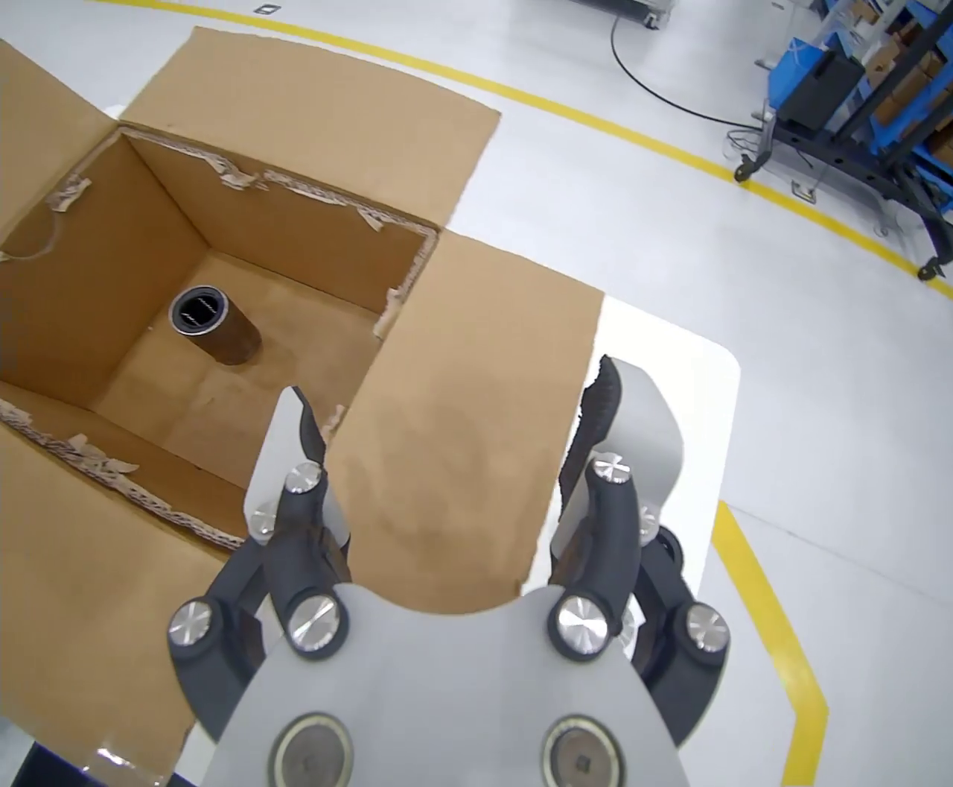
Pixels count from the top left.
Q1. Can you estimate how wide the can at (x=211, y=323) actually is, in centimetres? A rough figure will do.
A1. ~5 cm

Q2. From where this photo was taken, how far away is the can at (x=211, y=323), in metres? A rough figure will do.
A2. ~0.30 m

